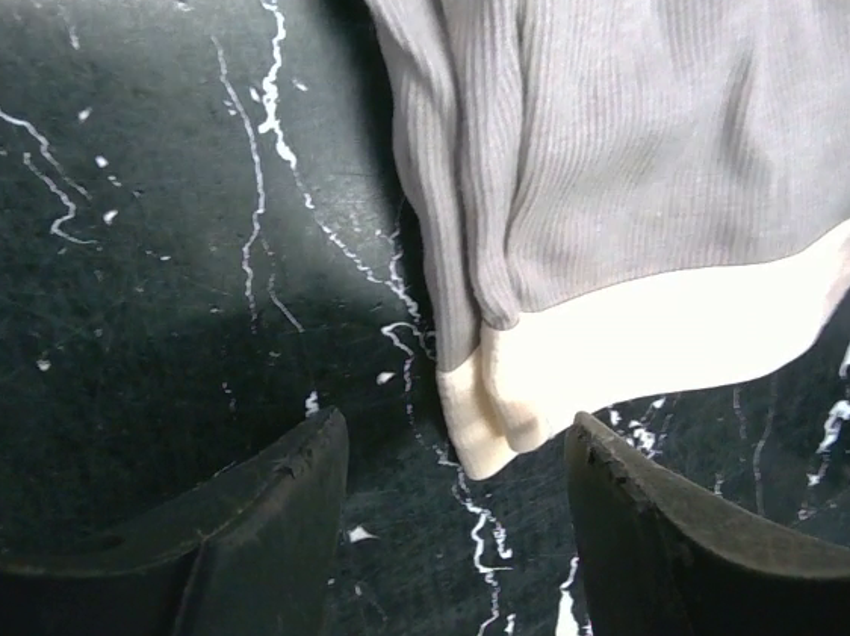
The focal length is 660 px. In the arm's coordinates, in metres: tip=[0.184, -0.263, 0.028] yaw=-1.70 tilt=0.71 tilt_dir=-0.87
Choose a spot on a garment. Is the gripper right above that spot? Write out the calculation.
Garment: pixel (646, 120)
Going straight down, the gripper lands at: (432, 406)
Offset right in the picture: about 0.038 m
Offset up in the picture: about 0.065 m
Picture right, in the arm's axes = (cos(yaw), sin(yaw)) = (cos(-1.70), sin(-1.70)) = (-0.129, -0.992)
Picture up, in the arm's axes = (-sin(yaw), cos(yaw)) = (0.992, -0.129)
Move = offset right * picture right + offset up * picture up = 0.038 * (-0.129, -0.992) + 0.065 * (0.992, -0.129) = (0.060, -0.046) m
New position = tip + move = (0.184, -0.263) + (0.060, -0.046) = (0.244, -0.309) m
Distance to move = sqrt(0.060^2 + (-0.046)^2) = 0.076 m
Lined up (within 0.02 m)? 0.076 >= 0.02, so no
